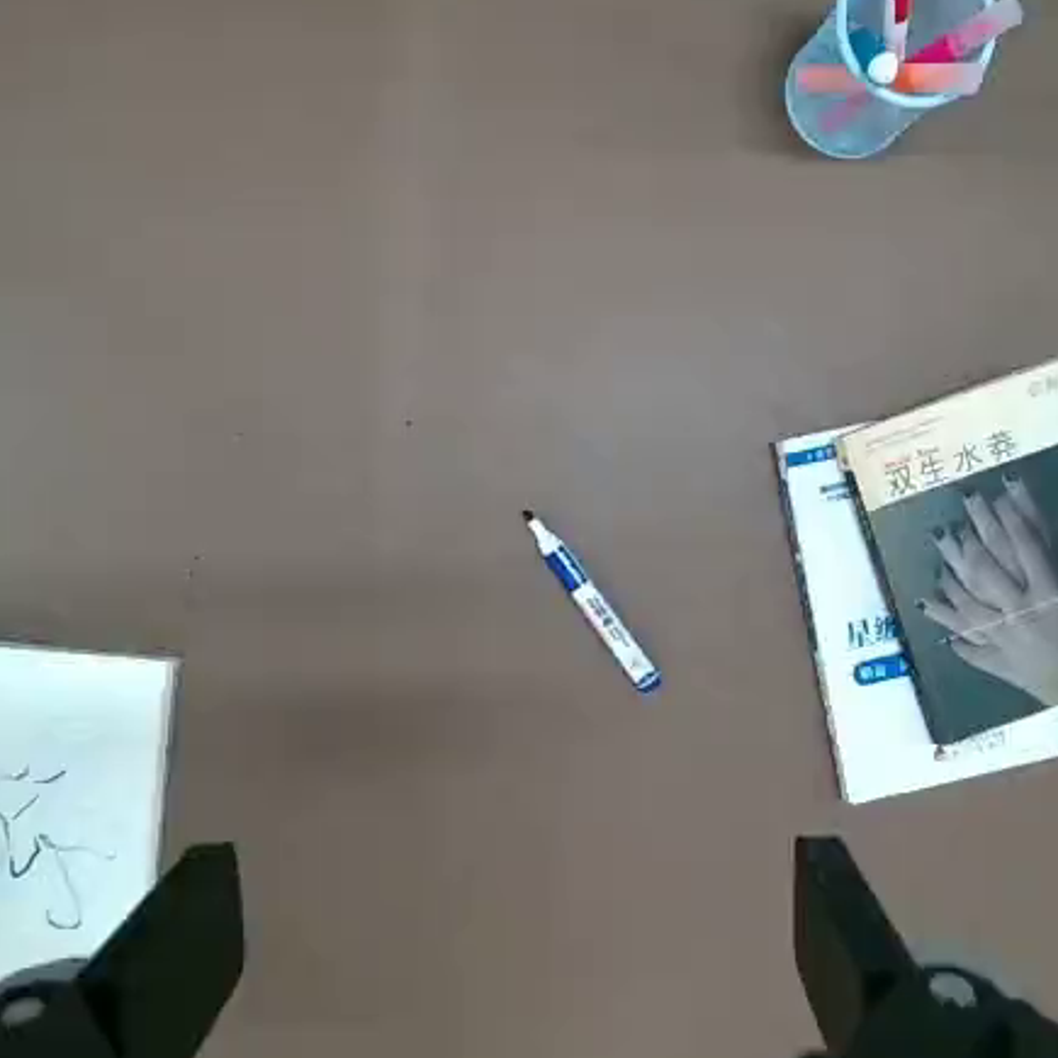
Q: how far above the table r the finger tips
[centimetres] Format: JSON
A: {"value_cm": 43.7}
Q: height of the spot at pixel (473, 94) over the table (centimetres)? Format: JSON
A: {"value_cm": 0.0}
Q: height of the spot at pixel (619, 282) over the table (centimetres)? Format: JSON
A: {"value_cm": 0.0}
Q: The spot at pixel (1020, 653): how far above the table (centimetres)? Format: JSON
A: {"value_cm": 2.1}
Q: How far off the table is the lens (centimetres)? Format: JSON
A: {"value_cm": 59.1}
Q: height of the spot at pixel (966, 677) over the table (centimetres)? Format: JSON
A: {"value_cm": 1.9}
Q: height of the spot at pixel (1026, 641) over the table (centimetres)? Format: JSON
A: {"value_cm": 2.2}
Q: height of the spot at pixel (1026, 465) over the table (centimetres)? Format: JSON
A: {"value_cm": 2.8}
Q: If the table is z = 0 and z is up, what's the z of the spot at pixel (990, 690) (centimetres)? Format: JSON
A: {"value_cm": 1.8}
